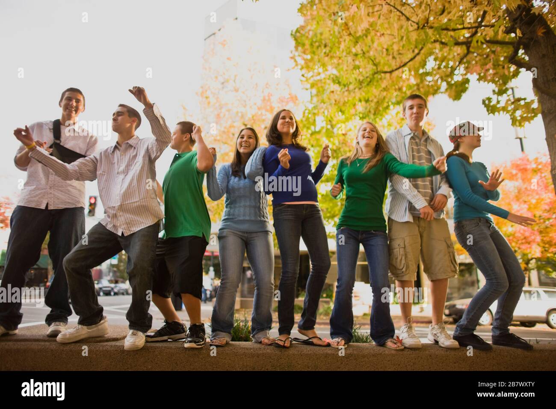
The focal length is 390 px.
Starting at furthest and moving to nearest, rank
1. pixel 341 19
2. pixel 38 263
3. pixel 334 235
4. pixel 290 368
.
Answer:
pixel 38 263 → pixel 334 235 → pixel 341 19 → pixel 290 368

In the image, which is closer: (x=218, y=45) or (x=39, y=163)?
(x=39, y=163)

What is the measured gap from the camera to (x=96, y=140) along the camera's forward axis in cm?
398

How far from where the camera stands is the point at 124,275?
5956 centimetres

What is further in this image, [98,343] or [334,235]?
[334,235]

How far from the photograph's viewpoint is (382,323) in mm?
3373

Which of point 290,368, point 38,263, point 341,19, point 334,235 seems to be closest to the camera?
point 290,368

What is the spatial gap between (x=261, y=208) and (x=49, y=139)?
2168 millimetres

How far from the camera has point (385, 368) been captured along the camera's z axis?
3121 mm

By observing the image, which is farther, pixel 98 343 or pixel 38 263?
pixel 38 263

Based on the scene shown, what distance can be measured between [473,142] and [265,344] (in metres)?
2.73

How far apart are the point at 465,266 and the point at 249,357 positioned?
17.7 m

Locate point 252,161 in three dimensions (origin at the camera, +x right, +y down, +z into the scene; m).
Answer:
(-0.23, -0.39, 3.53)

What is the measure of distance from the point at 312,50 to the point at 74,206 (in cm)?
504

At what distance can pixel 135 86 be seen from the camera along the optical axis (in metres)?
3.09

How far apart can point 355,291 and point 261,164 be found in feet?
34.8

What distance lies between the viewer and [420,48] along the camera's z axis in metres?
6.00

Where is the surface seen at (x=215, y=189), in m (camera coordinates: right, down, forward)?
(-0.55, -0.13, 3.46)

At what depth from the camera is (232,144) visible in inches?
471

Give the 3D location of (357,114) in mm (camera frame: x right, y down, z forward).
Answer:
(1619, -1828, 7977)

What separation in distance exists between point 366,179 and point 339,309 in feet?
3.85

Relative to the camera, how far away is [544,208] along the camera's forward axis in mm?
12992

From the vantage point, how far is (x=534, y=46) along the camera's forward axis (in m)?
4.36
